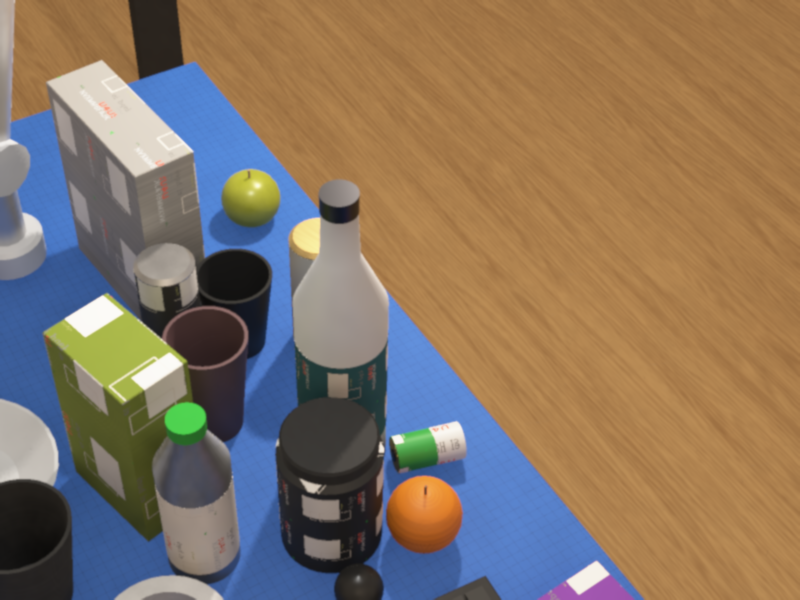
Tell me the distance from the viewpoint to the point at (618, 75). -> around 305.5 centimeters
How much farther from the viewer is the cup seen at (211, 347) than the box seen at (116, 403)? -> around 18.3 centimeters
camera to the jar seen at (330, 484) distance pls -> around 105.9 centimeters
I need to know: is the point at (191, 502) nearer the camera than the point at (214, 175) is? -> yes
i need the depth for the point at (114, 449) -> around 110.3 centimeters
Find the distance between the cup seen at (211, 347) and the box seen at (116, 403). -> around 19.2 centimeters
